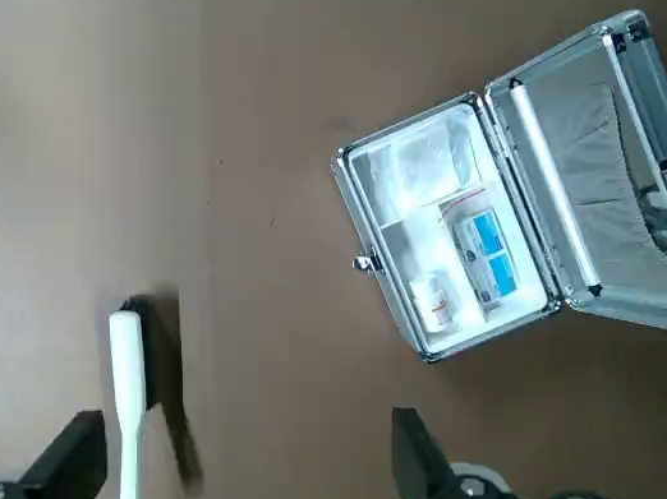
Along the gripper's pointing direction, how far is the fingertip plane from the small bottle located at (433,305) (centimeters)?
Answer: The small bottle located at (433,305): 37.0 cm.
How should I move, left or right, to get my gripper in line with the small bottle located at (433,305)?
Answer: I'd say right.
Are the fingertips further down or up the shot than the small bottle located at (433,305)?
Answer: In the shot, the fingertips appear further down.
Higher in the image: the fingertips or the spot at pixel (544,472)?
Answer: The fingertips are higher in the image.
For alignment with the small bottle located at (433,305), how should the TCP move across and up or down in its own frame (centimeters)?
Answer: Shift 17.1 cm right and 5.8 cm down.
